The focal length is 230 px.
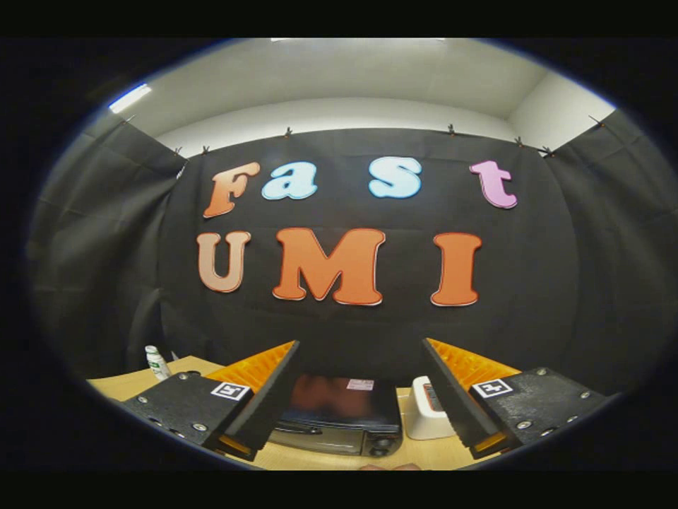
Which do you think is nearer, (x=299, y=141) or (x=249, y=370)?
(x=249, y=370)

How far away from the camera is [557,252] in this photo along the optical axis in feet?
2.080

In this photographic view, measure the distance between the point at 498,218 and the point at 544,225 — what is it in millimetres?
248

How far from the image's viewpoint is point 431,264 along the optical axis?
0.712 metres

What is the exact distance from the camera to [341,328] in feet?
2.356

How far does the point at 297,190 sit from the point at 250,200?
210 mm

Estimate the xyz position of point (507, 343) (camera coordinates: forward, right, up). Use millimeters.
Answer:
(608, 596, -366)

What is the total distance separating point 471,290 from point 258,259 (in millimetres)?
762

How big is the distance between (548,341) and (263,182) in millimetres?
1408

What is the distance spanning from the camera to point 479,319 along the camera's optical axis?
2.124 ft

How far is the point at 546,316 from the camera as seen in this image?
0.595 m

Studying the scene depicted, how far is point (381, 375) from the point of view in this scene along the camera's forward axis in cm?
66.0

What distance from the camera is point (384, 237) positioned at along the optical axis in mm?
753

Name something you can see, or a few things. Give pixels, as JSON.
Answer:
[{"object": "black toaster oven", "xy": [342, 417]}, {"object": "wooden table", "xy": [138, 382]}]

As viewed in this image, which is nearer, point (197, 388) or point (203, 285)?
point (197, 388)

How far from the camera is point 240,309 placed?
2.612 ft

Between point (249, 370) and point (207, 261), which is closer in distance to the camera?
point (249, 370)

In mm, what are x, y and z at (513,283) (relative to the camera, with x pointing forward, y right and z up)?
(650, 621, -115)
